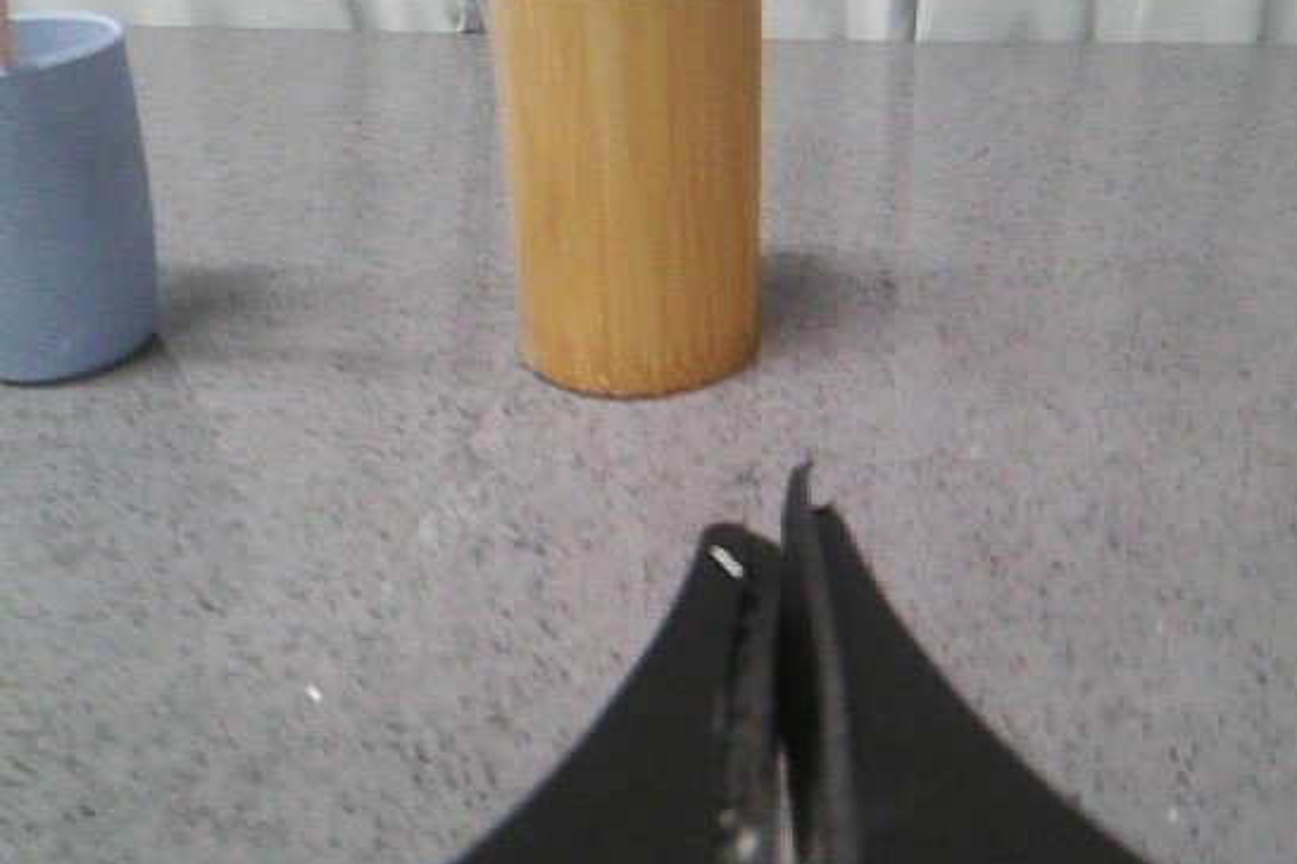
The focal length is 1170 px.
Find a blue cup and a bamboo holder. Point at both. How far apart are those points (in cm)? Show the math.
Blue cup: pixel (77, 208), depth ≈ 35.8 cm
Bamboo holder: pixel (627, 34), depth ≈ 31.4 cm
Difference across the image ≈ 17.6 cm
Depth difference = 35.8 - 31.4 = 4.4 cm
Straight-line distance = √(difference across the image² + depth difference²) = √(17.6² + 4.4²) = 18.1 cm
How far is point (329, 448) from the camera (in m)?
0.344
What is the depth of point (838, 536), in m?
0.108
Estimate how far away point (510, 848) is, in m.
0.065
